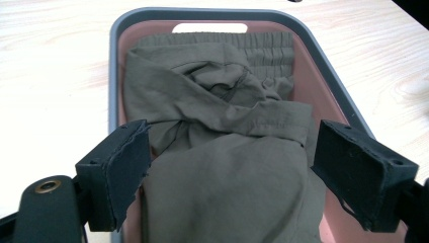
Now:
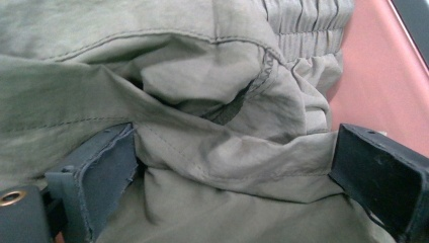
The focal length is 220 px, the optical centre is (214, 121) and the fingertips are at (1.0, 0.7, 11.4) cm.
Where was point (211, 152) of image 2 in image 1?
[221, 114]
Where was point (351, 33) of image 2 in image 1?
[296, 70]
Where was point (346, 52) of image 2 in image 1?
[295, 78]
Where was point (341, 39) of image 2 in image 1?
[290, 71]
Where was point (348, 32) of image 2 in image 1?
[294, 69]
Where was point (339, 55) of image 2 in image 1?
[290, 78]
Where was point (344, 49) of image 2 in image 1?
[293, 76]
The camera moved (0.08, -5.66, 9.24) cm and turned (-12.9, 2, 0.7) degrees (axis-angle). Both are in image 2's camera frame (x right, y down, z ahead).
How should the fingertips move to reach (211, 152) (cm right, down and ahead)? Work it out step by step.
Same point in image 1: (221, 114)
Lens distortion: small
With the camera's turn undone = (221, 114) rotated by (12.9, -2, -0.7) degrees = (213, 63)
Parallax in y = 63 − 152 = -89 px
Pixels from centre = 63 − 121 = -58 px
Depth = (focal length × move down − pixels from centre × move ahead) / parallax = (220 × (-5.66) − (-58) × 9.24) / (-89) = (-1245.2 − (-535.92)) / (-89) = -709.28 / (-89) = 8.0 cm
Right of the camera = (x − centre x) × depth / focal length = (211 − 214) × 8.0 / 220 = -0.1 cm
Down from the camera = (y − centre y) × depth / focal length = (152 − 121) × 8.0 / 220 = 1.1 cm
Offset = (right, down, depth) − fingertips = (-0.1, 1.1, 8.0) − (1.0, 0.7, 11.4) = (-1.1, 0.4, -3.4) cm
If I closed now, would that point be between the fingertips? maybe
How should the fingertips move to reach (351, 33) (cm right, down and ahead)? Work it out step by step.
Same point in image 1: (296, 70)
Lens distortion: small
With the camera's turn undone = (296, 70) rotated by (12.9, -2, -0.7) degrees = (293, 14)
Parallax in x = 293 − 351 = -58 px
Pixels from centre = 293 − 214 = 79 px
Depth = (focal length × move right − pixels from centre × move ahead) / parallax = (220 × 0.08 − 79 × 9.24) / (-58) = (17.6 − 729.96) / (-58) = -712.36 / (-58) = 12.3 cm
Right of the camera = (x − centre x) × depth / focal length = (351 − 214) × 12.3 / 220 = 7.7 cm
Down from the camera = (y − centre y) × depth / focal length = (33 − 121) × 12.3 / 220 = -4.9 cm
Offset = (right, down, depth) − fingertips = (7.7, -4.9, 12.3) − (1.0, 0.7, 11.4) = (6.7, -5.6, 0.9) cm
If I closed now, would that point be between the fingertips? no
